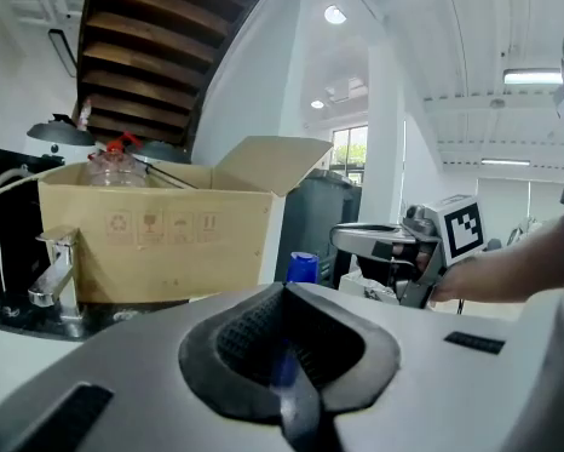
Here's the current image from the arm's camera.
(1) Is the point at (426, 97) in excess of 5 m from the lens? Return a boolean.
Solution: False
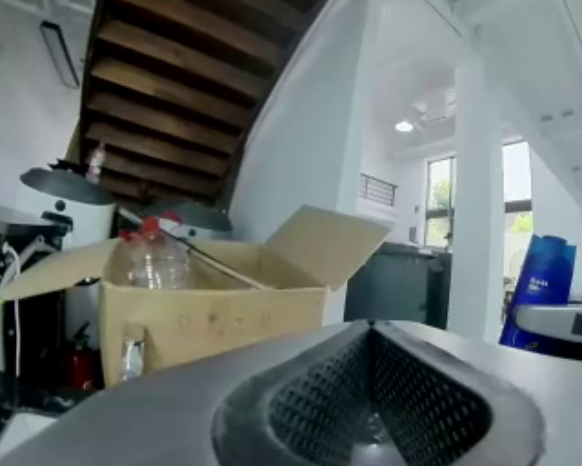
(2) Is the point at (186, 50) in excess of 4 m from the lens? Return a boolean.
Solution: False
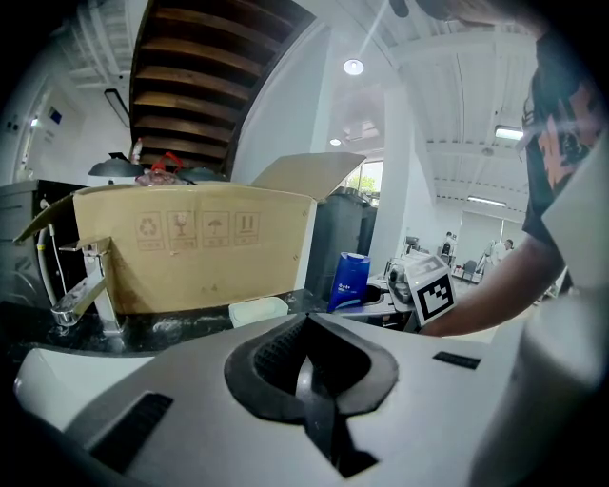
(3) Is the point at (249, 220) in excess of 0.13 m from the lens? Return a boolean.
Solution: True
